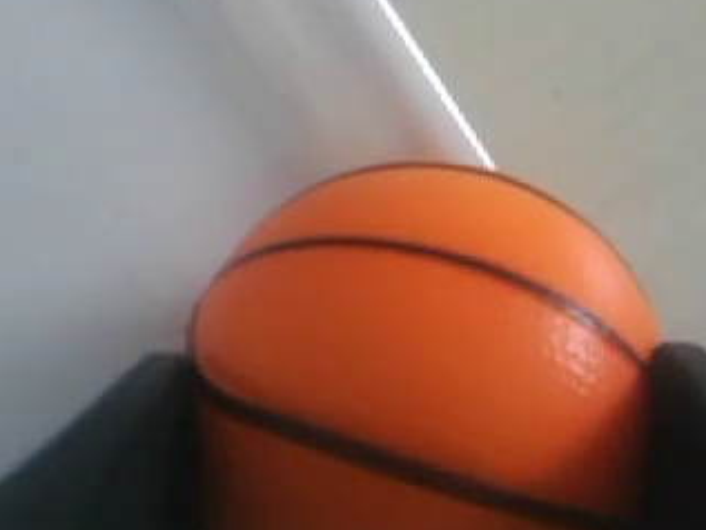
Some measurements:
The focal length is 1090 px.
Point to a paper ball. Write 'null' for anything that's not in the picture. null
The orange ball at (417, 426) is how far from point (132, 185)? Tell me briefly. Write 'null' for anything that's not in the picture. Estimated: 2.6 in.
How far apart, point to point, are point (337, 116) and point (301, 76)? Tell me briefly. It comes to 0.3 in.
